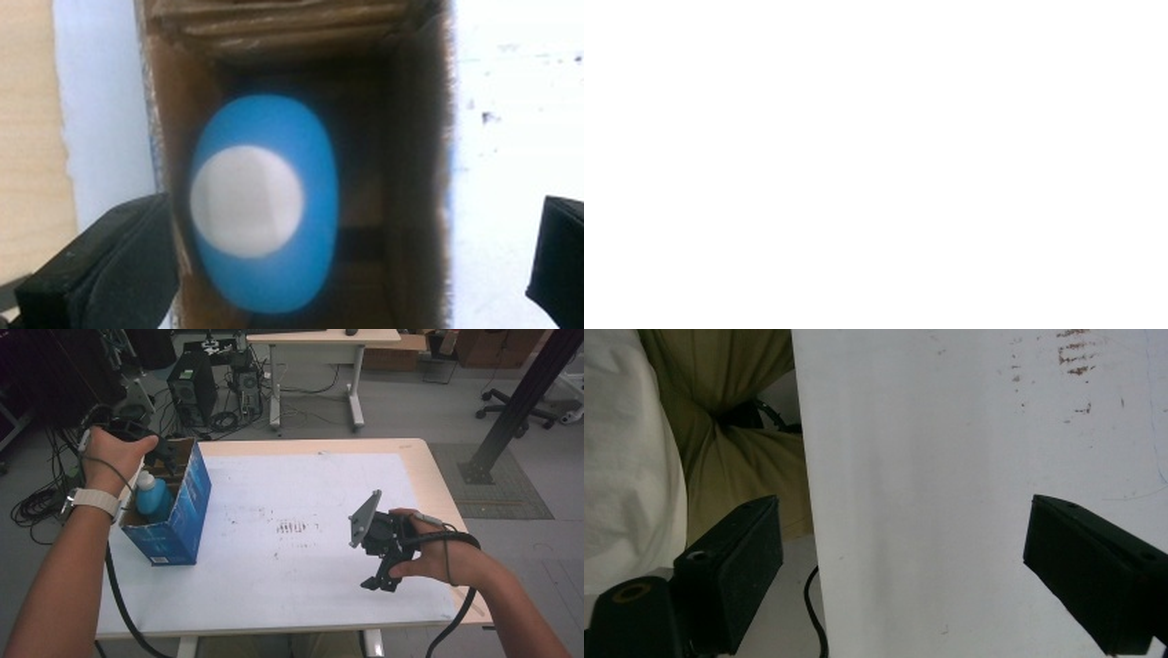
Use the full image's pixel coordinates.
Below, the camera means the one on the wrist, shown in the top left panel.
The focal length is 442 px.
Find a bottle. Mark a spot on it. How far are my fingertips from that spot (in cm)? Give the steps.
Where the fingertips would meet: pixel (348, 214), depth ≈ 11.4 cm
Bottle: pixel (262, 208), depth ≈ 12.4 cm
Forward = object depth - fingertip depth = 12.4 - 11.4 = 1.0 cm
Right of the fingertips ≈ -2.3 cm
Down from the fingertips ≈ -0.1 cm
Straight-line distance = √(forward² + right² + down²) = √(1.0² + (-2.3)² + (-0.1)²) = 2.5 cm
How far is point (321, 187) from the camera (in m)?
0.139
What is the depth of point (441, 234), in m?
0.155
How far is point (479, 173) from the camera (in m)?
0.318
